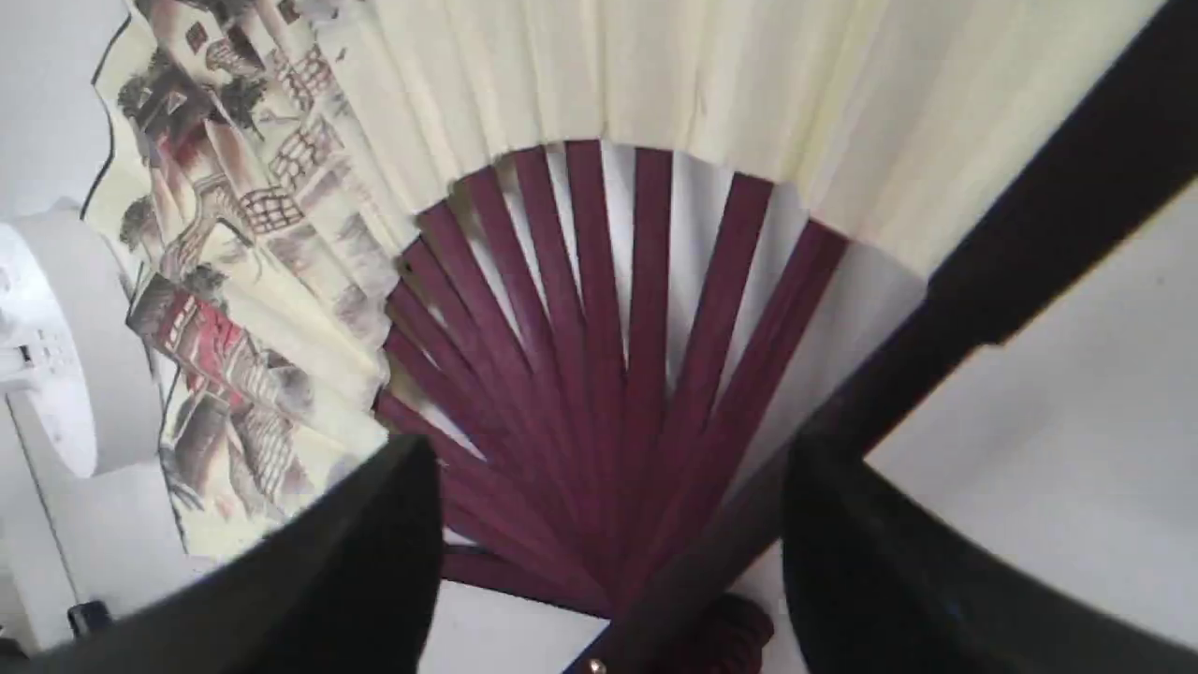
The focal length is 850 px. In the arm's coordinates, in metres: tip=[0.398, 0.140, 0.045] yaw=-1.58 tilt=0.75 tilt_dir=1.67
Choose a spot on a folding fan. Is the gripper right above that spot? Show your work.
Folding fan: pixel (363, 179)
Spot straight below the gripper: (751, 403)
Offset right in the image: about -0.128 m
Offset up in the image: about 0.011 m
Image right, in the arm's axes = (cos(yaw), sin(yaw)) = (cos(-1.58), sin(-1.58)) = (-0.009, -1.000)
Image up, in the arm's axes = (-sin(yaw), cos(yaw)) = (1.000, -0.009)
Move = offset right * image right + offset up * image up = -0.128 * (-0.009, -1.000) + 0.011 * (1.000, -0.009) = (0.012, 0.128) m
Goal = tip + move = (0.398, 0.140) + (0.012, 0.128) = (0.410, 0.268) m
Distance to move = sqrt(0.012^2 + 0.128^2) = 0.129 m
Lined up (within 0.02 m)? 0.129 >= 0.02, so no
